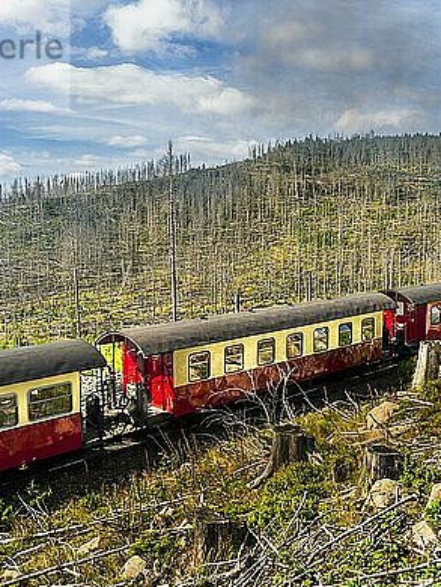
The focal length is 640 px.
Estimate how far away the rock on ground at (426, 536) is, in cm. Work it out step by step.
Edge pixels: (424, 520), (424, 549)
Physical span ≈ 30.9 cm
Span in the image = 549 − 520 = 29 px
Depth = focal length × physical span / span in the image = 640 × 30.9 / 29 = 681.9 cm
